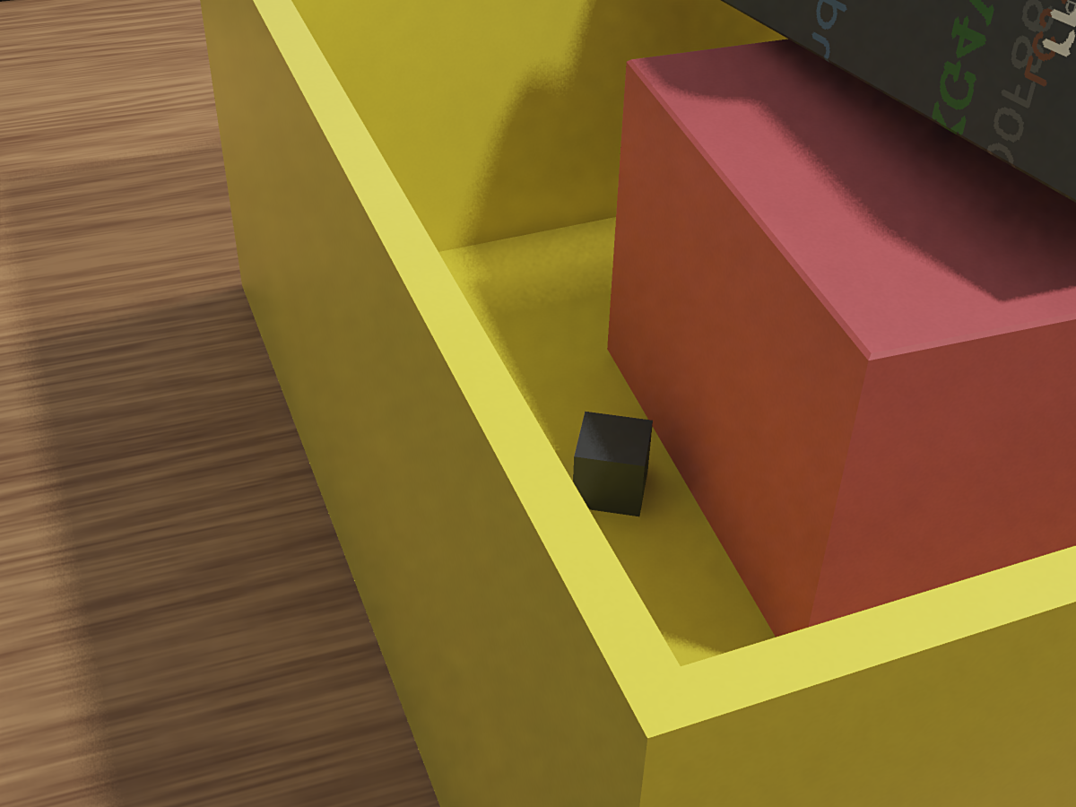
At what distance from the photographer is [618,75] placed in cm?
38.9

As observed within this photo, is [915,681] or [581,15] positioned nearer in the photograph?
[915,681]

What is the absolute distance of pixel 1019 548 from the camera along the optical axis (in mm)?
282

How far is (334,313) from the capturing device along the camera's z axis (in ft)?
0.828

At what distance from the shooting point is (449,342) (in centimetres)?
18.1

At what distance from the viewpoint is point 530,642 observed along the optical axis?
169 mm

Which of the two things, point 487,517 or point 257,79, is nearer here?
point 487,517

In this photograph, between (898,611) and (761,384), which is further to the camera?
(761,384)

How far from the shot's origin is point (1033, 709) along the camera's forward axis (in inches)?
6.33

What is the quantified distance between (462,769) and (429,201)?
0.658 feet

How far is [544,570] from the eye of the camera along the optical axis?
0.155 metres

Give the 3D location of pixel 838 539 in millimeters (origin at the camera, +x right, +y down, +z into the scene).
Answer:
(58, 26, 261)

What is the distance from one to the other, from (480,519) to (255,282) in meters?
0.201

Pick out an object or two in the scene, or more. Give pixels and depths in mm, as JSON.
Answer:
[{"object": "box", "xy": [842, 330], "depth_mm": 238}]

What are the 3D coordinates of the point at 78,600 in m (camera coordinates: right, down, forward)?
(-0.102, 0.044, 0.303)

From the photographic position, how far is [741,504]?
0.977ft

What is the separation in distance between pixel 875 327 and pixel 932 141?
7.0cm
